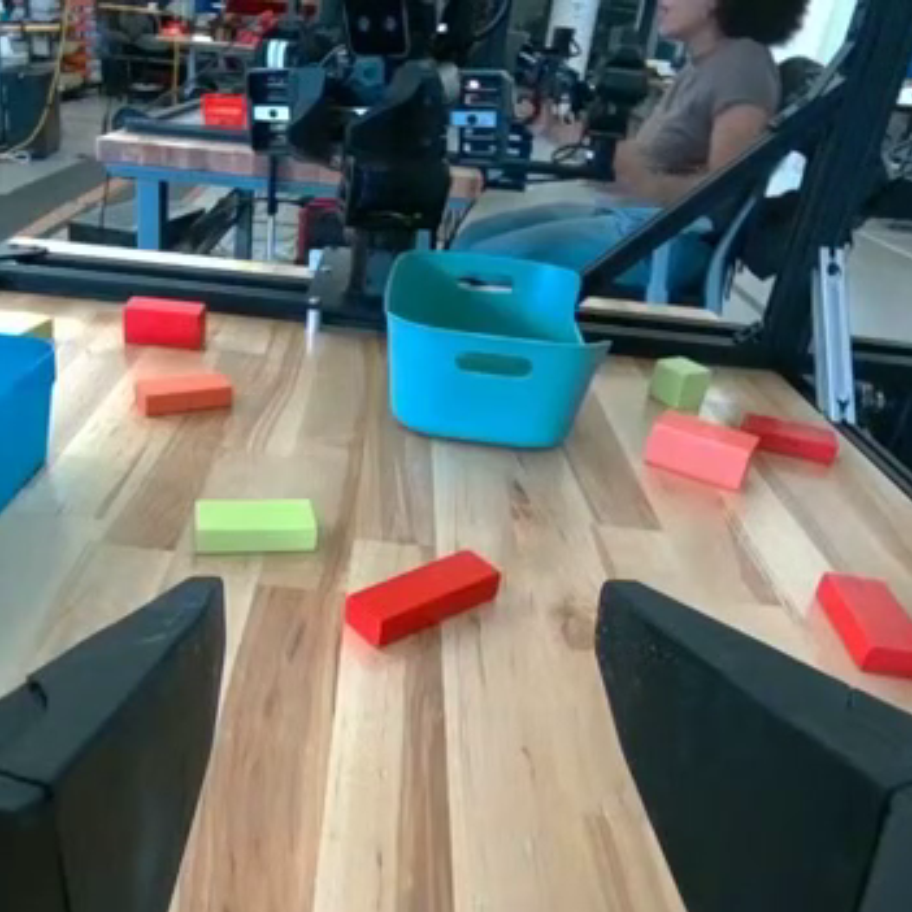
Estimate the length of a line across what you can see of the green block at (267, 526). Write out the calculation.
True size ≈ 6.0 cm
Edge pixels: (196, 526), (315, 526)
Size in the image = 315 − 196 = 119 px
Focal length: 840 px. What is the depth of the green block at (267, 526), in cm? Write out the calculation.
Distance = focal length × true size / size in the image = 840 × 6.0 / 119 = 42.4 cm
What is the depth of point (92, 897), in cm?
6.4
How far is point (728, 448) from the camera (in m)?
0.530
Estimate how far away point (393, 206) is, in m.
0.694
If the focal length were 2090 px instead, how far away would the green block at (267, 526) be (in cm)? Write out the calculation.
Distance = focal length × true size / size in the image = 2090 × 6.0 / 119 = 105.4 cm
